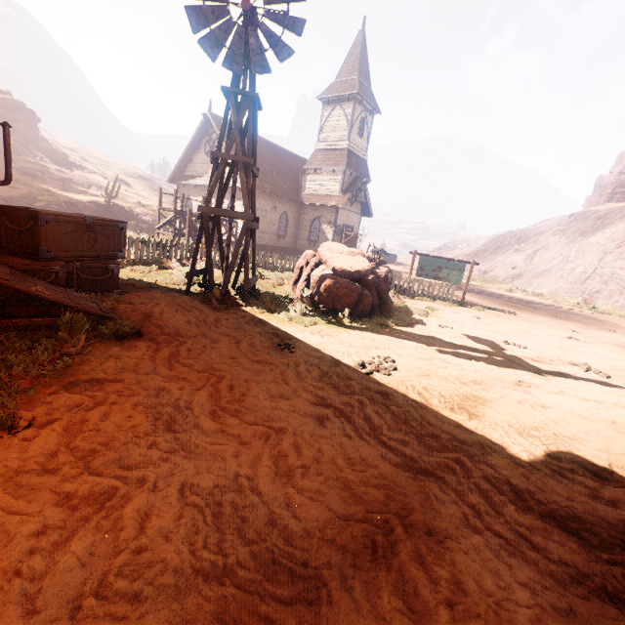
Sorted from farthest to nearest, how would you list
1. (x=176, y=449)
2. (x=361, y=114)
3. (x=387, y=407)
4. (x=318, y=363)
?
(x=361, y=114), (x=318, y=363), (x=387, y=407), (x=176, y=449)

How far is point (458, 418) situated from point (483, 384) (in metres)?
1.85

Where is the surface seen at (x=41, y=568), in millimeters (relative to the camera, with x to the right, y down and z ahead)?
(-1556, 1472, 1794)

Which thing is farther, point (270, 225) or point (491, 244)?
point (491, 244)

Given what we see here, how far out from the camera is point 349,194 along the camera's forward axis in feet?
82.9

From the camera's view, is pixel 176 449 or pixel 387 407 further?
pixel 387 407

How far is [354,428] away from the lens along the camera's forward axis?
3713 millimetres

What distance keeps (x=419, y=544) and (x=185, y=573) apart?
64.2 inches

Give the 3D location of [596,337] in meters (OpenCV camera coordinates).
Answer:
(11.96, 1.05, 13.18)

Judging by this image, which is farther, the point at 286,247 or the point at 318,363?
the point at 286,247

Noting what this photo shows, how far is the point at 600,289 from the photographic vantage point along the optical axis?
31.8 metres

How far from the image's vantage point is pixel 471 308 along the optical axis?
15664mm

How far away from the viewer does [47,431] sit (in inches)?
110

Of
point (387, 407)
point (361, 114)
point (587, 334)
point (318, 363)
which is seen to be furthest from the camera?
point (361, 114)

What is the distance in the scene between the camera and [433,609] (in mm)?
1923

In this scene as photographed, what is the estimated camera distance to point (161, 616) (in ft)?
5.49

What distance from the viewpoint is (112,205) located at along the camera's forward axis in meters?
28.7

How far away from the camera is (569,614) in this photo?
2.02m

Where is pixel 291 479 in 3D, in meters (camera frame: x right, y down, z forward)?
(-0.19, 1.48, 2.78)

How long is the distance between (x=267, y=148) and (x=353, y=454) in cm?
3016

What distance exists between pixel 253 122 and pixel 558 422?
9.59 meters

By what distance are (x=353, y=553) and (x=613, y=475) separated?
353 centimetres

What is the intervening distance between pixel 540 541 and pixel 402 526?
1.15 m
